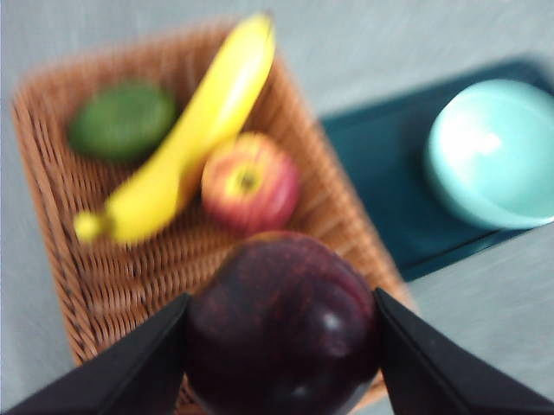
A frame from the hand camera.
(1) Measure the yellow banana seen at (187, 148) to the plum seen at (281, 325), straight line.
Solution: Roughly 217 millimeters
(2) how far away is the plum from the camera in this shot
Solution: Roughly 96 millimeters
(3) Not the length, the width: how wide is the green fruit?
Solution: Roughly 63 millimeters
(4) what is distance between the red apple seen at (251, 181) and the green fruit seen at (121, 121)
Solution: Roughly 108 millimeters
